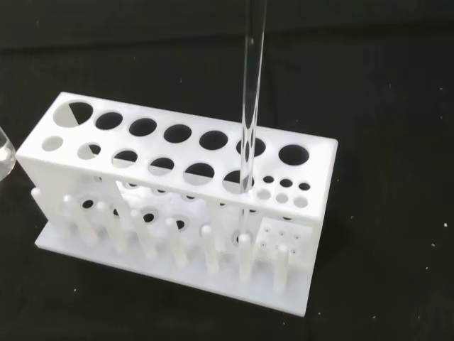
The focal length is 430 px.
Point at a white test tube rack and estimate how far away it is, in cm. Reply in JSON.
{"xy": [178, 192], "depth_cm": 29.7}
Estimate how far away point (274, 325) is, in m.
0.323
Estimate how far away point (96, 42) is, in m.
0.547
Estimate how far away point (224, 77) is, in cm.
49.5
